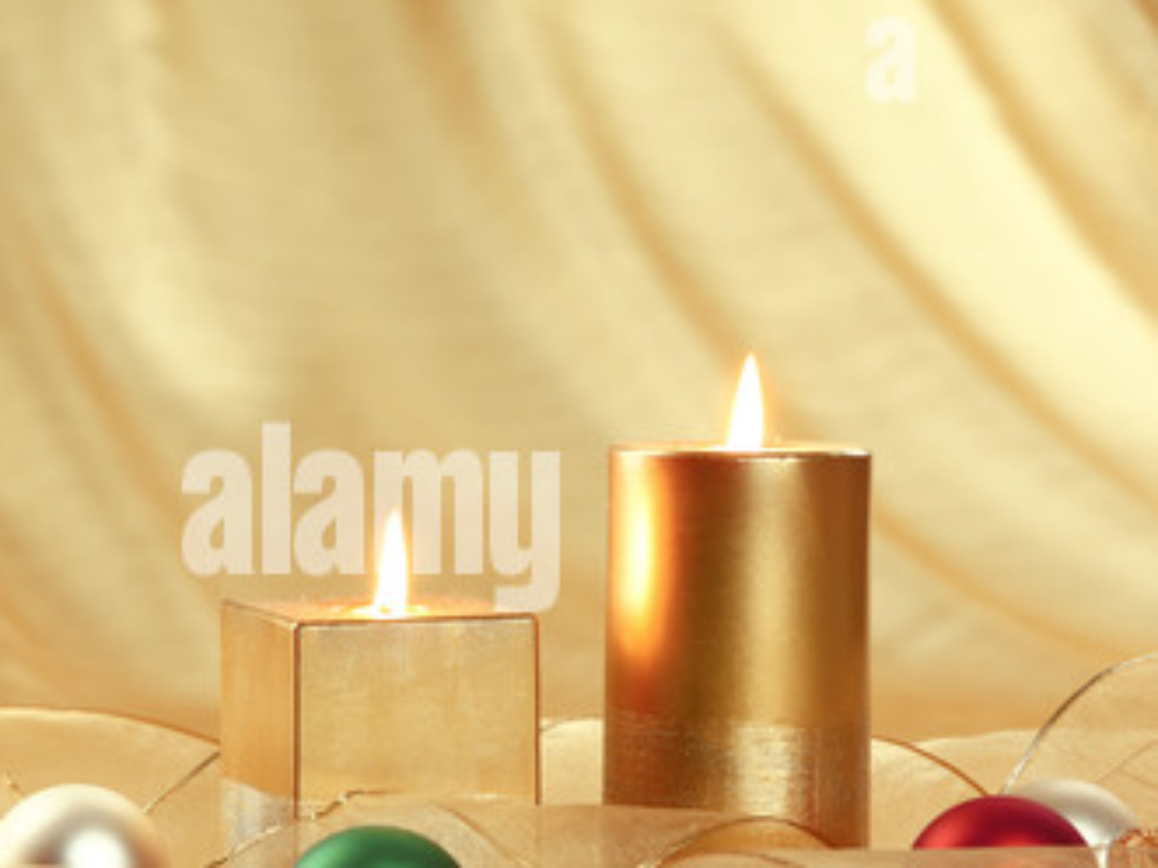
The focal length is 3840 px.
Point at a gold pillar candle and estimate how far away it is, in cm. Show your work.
Location: (739, 628)
Edge pixels: (750, 358), (750, 813)
Apparent size = 813 - 358 = 455 px
Actual size ~ 12.4 cm
Distance = focal length * actual size / apparent size = 3840 * 12.4 / 455 = 104.7 cm
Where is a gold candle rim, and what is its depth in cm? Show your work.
Location: (739, 453)
Edge pixels: (610, 449), (872, 453)
Apparent size = sqrt((872 - 610)**2 + (453 - 449)**2) = 262 px
Actual size ~ 7.2 cm
Distance = focal length * actual size / apparent size = 3840 * 7.2 / 262 = 105.5 cm
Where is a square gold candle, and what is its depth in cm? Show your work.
Location: (379, 701)
Edge pixels: (225, 694), (537, 705)
Apparent size = sqrt((537 - 225)**2 + (705 - 694)**2) = 312 px
Actual size ~ 8.4 cm
Distance = focal length * actual size / apparent size = 3840 * 8.4 / 312 = 103.4 cm
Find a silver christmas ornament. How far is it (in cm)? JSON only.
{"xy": [78, 834], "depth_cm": 101.8}
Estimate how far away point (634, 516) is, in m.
1.058
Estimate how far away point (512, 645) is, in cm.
105.0
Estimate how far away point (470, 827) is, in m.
1.020
